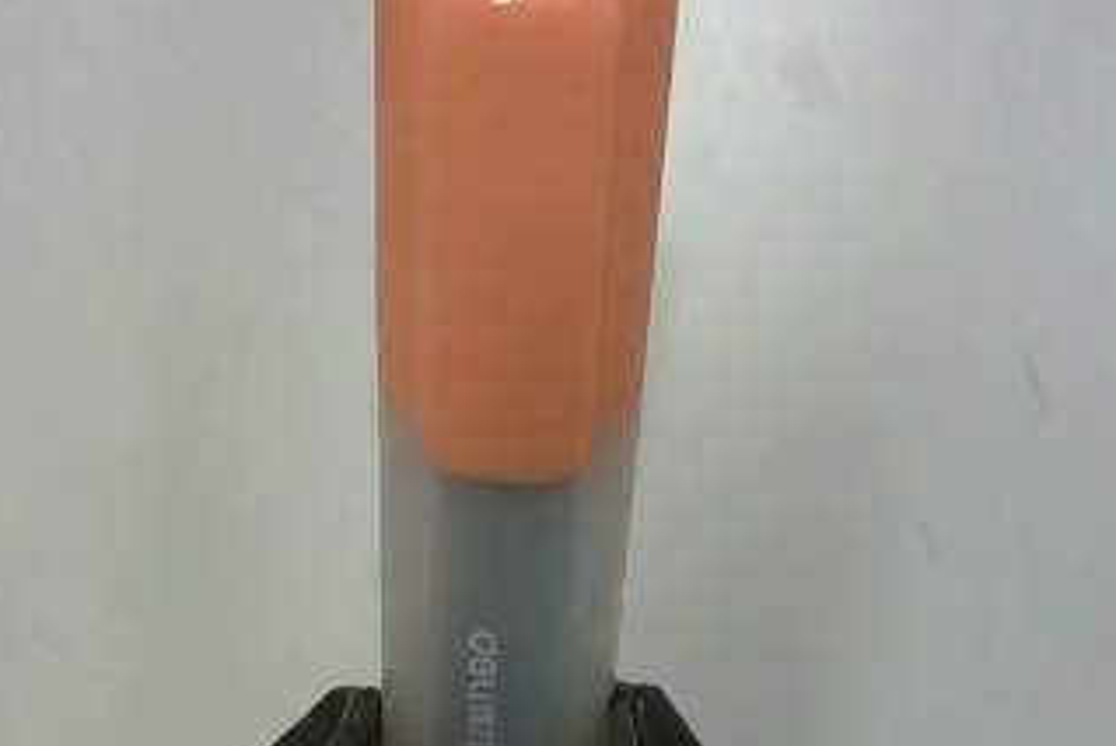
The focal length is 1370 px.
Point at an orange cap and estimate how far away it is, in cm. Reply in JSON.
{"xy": [523, 43], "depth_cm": 9.2}
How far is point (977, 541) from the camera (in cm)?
23.0
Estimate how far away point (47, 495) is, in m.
0.240
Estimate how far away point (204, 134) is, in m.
0.229
